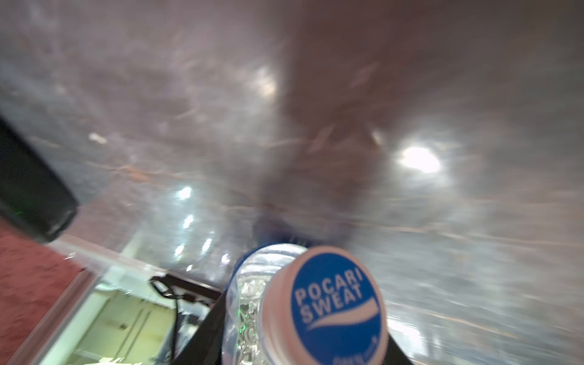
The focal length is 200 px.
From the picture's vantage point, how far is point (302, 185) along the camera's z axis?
7.1 centimetres

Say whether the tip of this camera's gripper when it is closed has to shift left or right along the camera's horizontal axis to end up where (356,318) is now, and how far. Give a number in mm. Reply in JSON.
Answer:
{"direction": "right", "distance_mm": 18}

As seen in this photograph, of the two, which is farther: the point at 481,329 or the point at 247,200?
the point at 481,329

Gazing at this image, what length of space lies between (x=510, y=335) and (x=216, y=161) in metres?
0.202

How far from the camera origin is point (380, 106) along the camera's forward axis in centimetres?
4.5

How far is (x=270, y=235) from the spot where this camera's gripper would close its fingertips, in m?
0.028

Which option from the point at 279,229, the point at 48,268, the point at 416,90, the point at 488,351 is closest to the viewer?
the point at 416,90

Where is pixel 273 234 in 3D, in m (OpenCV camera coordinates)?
(-0.008, 0.025, 0.105)

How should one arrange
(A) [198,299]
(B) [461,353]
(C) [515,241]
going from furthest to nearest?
1. (A) [198,299]
2. (B) [461,353]
3. (C) [515,241]

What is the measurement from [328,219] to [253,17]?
0.217ft

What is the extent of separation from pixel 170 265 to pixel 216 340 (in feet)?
0.615

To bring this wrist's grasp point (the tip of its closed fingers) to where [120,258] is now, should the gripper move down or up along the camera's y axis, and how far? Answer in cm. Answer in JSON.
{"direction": "down", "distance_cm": 4.2}

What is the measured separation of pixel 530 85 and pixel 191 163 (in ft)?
0.296

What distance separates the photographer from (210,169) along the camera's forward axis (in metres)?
0.078

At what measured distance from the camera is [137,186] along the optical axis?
101 mm

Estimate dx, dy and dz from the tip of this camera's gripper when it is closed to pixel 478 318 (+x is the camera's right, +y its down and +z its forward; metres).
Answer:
(0.113, 0.026, 0.027)

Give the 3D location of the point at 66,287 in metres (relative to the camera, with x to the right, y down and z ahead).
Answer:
(-0.455, 0.204, 0.416)

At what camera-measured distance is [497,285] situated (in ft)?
0.291

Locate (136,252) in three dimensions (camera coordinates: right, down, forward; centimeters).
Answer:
(-15.9, 7.0, 21.3)

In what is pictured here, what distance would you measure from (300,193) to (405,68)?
47mm

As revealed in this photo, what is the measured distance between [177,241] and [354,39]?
16.2 centimetres

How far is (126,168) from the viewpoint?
0.091m

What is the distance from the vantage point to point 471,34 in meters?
0.033

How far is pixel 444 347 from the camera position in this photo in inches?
7.65

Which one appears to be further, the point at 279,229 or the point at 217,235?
the point at 217,235

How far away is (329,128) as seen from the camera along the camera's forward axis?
5.3 cm

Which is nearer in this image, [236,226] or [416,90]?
[416,90]
